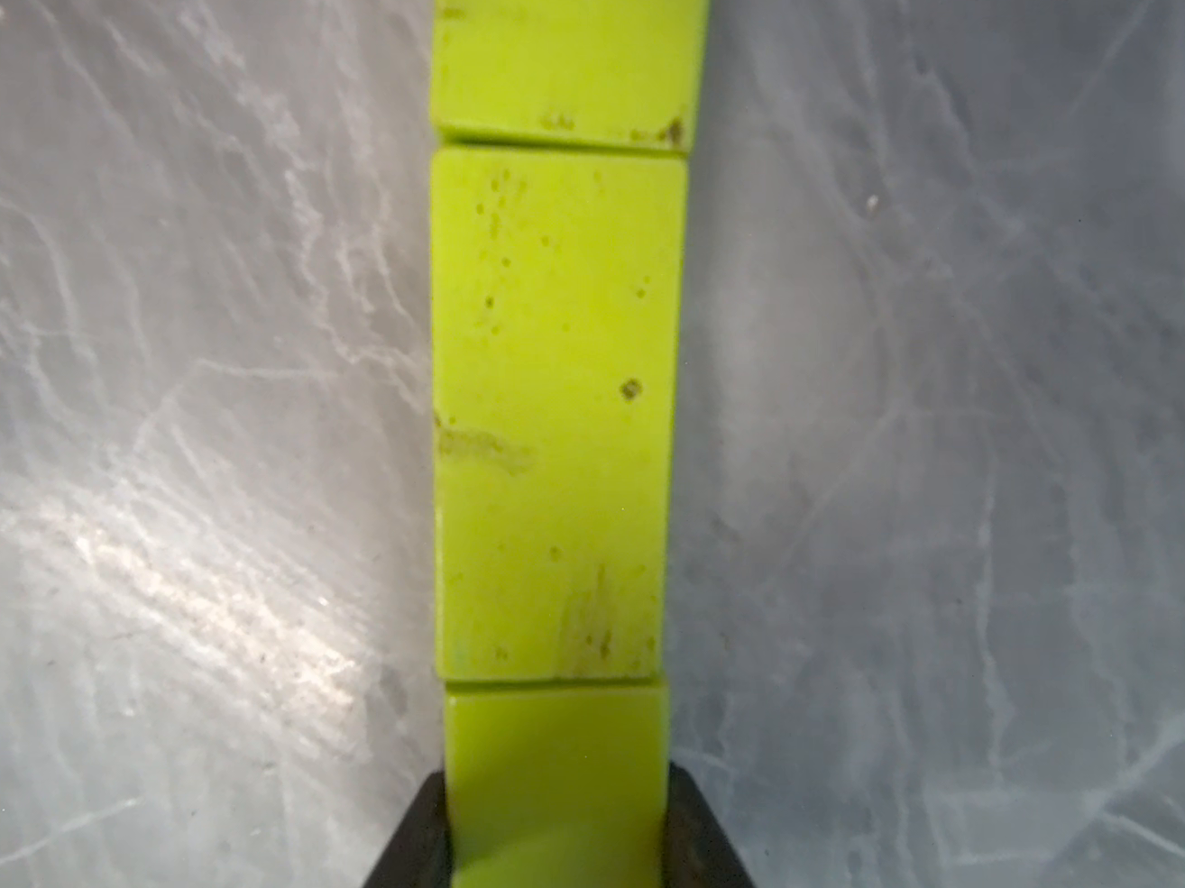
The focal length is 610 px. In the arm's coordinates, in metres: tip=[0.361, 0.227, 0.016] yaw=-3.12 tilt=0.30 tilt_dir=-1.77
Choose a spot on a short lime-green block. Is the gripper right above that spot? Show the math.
Short lime-green block: at (555, 751)
Spot straight below the gripper: (563, 803)
Gap right in the image ≈ -0.003 m
Gap up in the image ≈ 0.017 m
Image right, in the arm's axes = (cos(yaw), sin(yaw)) = (cos(-3.12), sin(-3.12)) = (-1.000, -0.022)
Image up, in the arm's axes = (-sin(yaw), cos(yaw)) = (0.022, -1.000)
Move = gap right × image right + gap up × image up = -0.003 × (-1.000, -0.022) + 0.017 × (0.022, -1.000) = (0.003, -0.017) m
Target = tip + move = (0.361, 0.227) + (0.003, -0.017) = (0.364, 0.210) m
Length of the move = √(0.003² + (-0.017)²) = 0.017 m
Lined up (within 0.02 m)? 0.017 < 0.02, so yes
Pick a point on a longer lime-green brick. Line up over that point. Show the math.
Longer lime-green brick: at (555, 407)
Spot straight below the gripper: (563, 803)
Gap right in the image ≈ -0.003 m
Gap up in the image ≈ 0.059 m
Image right, in the arm's axes = (cos(yaw), sin(yaw)) = (cos(-3.12), sin(-3.12)) = (-1.000, -0.022)
Image up, in the arm's axes = (-sin(yaw), cos(yaw)) = (0.022, -1.000)
Move = gap right × image right + gap up × image up = -0.003 × (-1.000, -0.022) + 0.059 × (0.022, -1.000) = (0.004, -0.059) m
Target = tip + move = (0.361, 0.227) + (0.004, -0.059) = (0.365, 0.168) m
Length of the move = √(0.004² + (-0.059)²) = 0.059 m
Lined up to begin with (within 0.02 m)? 0.059 ≥ 0.02, so no
